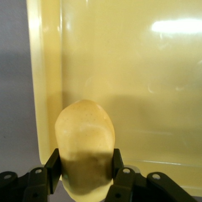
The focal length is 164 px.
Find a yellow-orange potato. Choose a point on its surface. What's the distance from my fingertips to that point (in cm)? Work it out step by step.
Where the fingertips would meet: pixel (87, 164), depth ≈ 16.4 cm
Yellow-orange potato: pixel (84, 139), depth ≈ 13.2 cm
Forward = object depth − fingertip depth = 13.2 − 16.4 = -3.2 cm
Right of the fingertips ≈ 0.0 cm
Down from the fingertips ≈ -3.2 cm
Straight-line distance = √(forward² + right² + down²) = √((-3.2)² + 0.0² + (-3.2)²) = 4.5 cm
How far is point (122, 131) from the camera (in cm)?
23.0
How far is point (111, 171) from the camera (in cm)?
14.4
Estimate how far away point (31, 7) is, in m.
0.17
